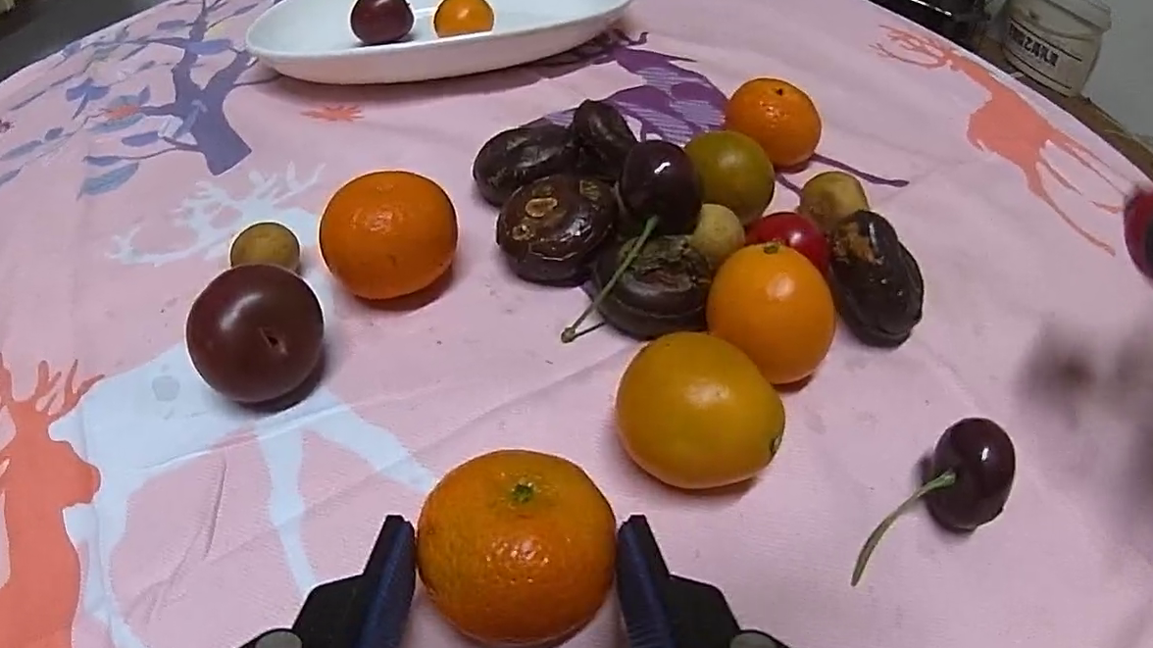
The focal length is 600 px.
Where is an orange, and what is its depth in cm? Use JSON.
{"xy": [513, 526], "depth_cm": 11.2}
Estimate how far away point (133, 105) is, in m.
0.34
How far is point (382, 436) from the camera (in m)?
0.16
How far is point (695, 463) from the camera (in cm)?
13.1
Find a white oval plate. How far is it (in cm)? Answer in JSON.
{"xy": [551, 4], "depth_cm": 37.3}
